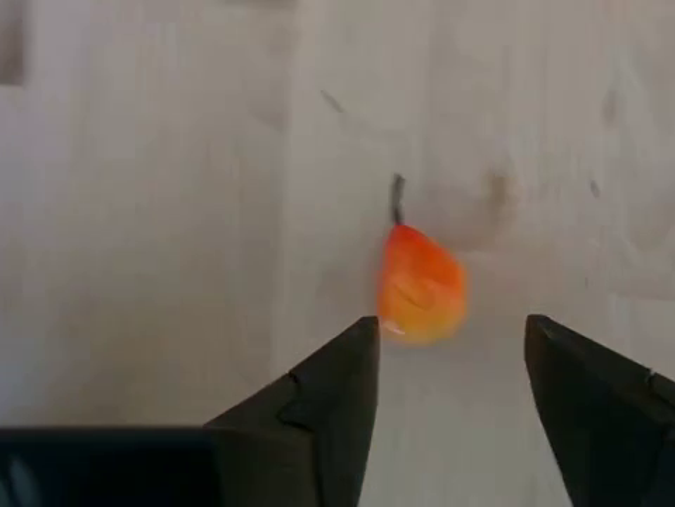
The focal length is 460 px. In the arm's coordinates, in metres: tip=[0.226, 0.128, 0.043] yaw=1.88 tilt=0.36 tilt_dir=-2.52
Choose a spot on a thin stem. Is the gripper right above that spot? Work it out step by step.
Thin stem: pixel (397, 200)
Spot straight below the gripper: (453, 315)
Error right in the picture ~ -0.021 m
Error up in the picture ~ 0.037 m
Picture right, in the arm's axes = (cos(yaw), sin(yaw)) = (cos(1.88), sin(1.88)) = (-0.304, 0.953)
Picture up, in the arm's axes = (-sin(yaw), cos(yaw)) = (-0.953, -0.304)
Move = error right * picture right + error up * picture up = -0.021 * (-0.304, 0.953) + 0.037 * (-0.953, -0.304) = (-0.029, -0.031) m
New position = tip + move = (0.226, 0.128) + (-0.029, -0.031) = (0.197, 0.097) m
Distance to move = sqrt((-0.029)**2 + (-0.031)**2) = 0.042 m
Lined up (within 0.02 m)? 0.042 >= 0.02, so no
